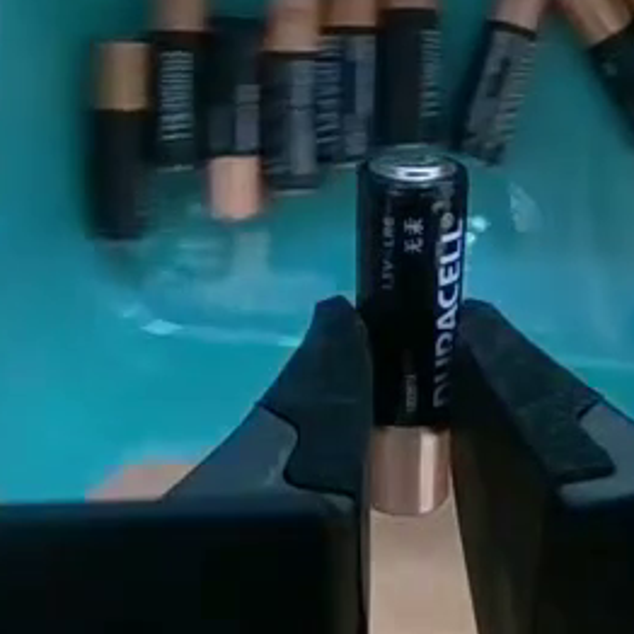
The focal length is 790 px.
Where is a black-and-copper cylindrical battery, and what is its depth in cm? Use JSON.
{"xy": [410, 226], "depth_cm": 8.8}
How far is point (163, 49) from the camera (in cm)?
19.2
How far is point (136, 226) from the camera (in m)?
0.197
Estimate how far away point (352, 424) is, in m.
0.071
